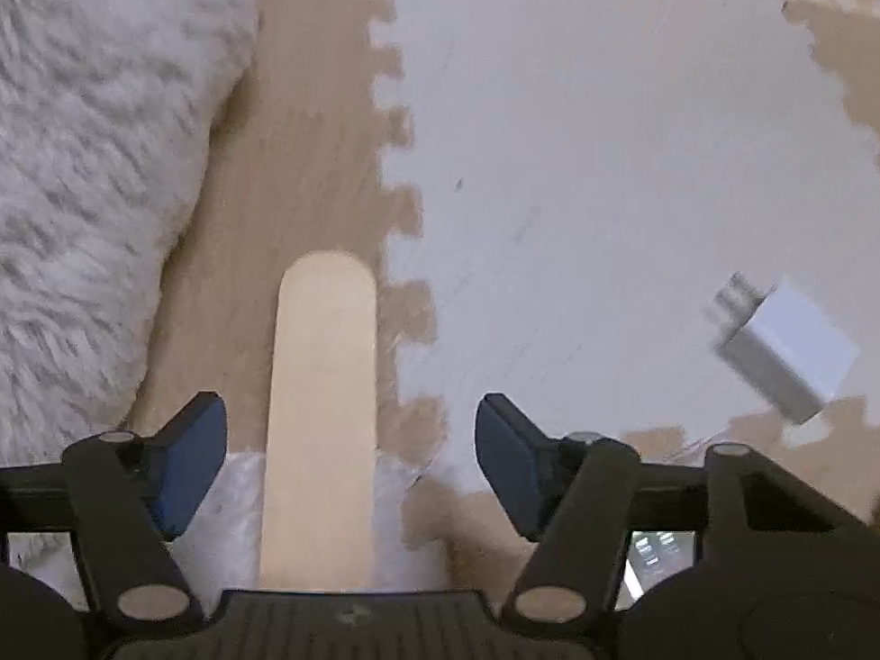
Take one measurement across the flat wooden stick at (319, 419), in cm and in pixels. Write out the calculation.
True span ≈ 3.4 cm
Opposite edges: (267, 419), (376, 421)
Span in the image = √((376 - 267)² + (421 - 419)²) = 109 px
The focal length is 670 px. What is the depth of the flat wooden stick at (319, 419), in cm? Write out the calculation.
Distance from the camera = focal length × true span / span in the image = 670 × 3.4 / 109 = 20.9 cm
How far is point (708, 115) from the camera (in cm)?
30.8
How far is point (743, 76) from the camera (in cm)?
32.7
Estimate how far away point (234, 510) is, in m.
0.205
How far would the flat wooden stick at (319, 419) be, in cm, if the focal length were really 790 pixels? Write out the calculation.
Distance from the camera = focal length × true span / span in the image = 790 × 3.4 / 109 = 24.6 cm
